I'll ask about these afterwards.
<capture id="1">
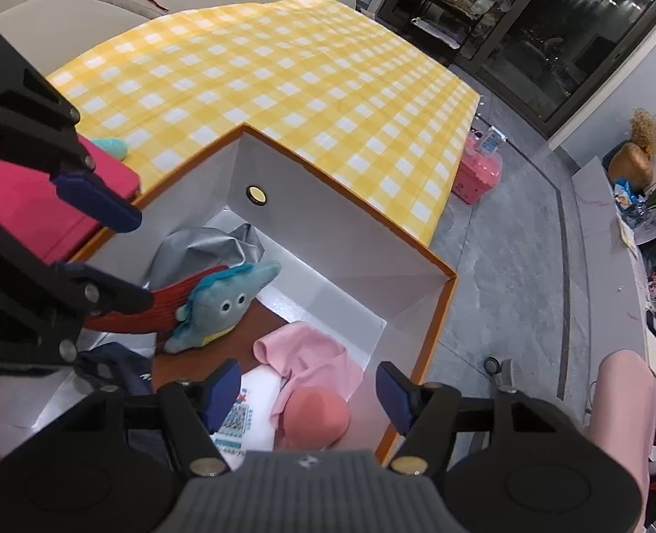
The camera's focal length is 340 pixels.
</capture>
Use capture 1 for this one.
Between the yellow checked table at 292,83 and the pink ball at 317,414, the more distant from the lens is the yellow checked table.
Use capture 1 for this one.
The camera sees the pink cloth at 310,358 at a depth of 27.6 cm.
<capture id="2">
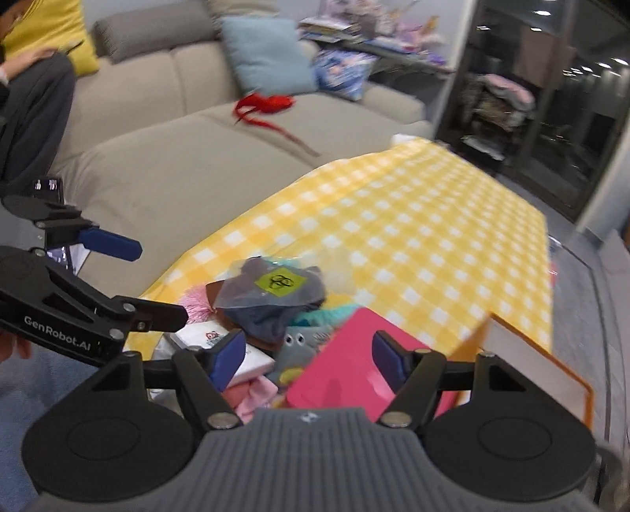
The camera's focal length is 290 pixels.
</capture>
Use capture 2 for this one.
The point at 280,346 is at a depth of 29.4 cm.
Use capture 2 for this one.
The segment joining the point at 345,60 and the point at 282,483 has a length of 161.6 cm.
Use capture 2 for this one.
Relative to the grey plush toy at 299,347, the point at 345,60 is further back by 92.6 cm.
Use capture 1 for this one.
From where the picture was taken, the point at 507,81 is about 220.0 cm away.
